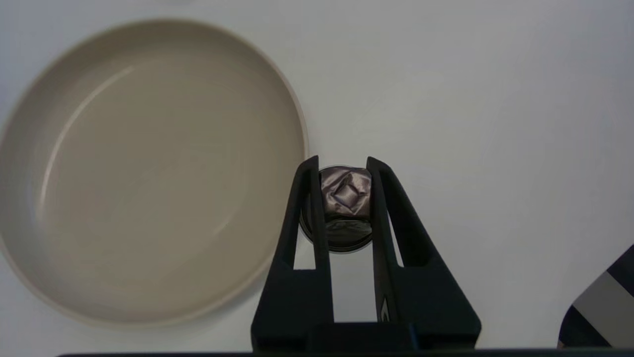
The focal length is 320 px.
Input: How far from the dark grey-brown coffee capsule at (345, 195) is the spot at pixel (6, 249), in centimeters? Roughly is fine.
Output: 23 centimeters
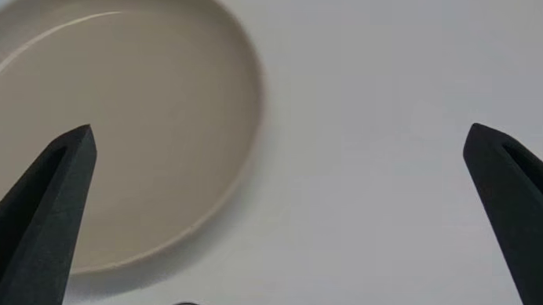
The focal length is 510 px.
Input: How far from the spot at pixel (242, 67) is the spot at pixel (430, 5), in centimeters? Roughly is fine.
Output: 15 centimeters
